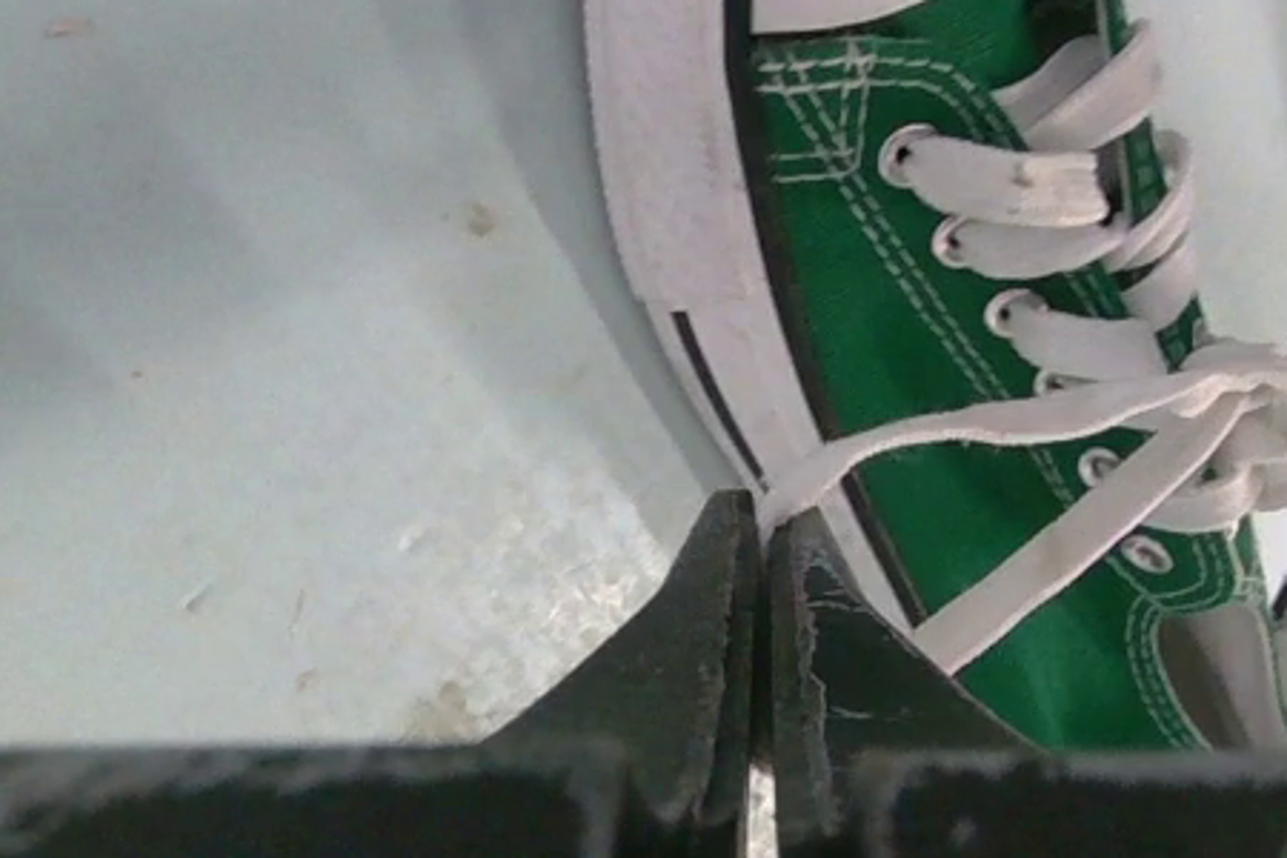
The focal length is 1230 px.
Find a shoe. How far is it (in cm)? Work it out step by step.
Pixel: (899, 184)
Endpoints: (667, 351), (1149, 126)
Apparent size = √((1149 - 667)² + (351 - 126)²) = 532 px
Actual size ≈ 8.1 cm
Depth = focal length × actual size / apparent size = 1230 × 8.1 / 532 = 18.7 cm
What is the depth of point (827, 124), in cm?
16.5
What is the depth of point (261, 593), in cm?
15.1
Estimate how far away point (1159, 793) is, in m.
0.03
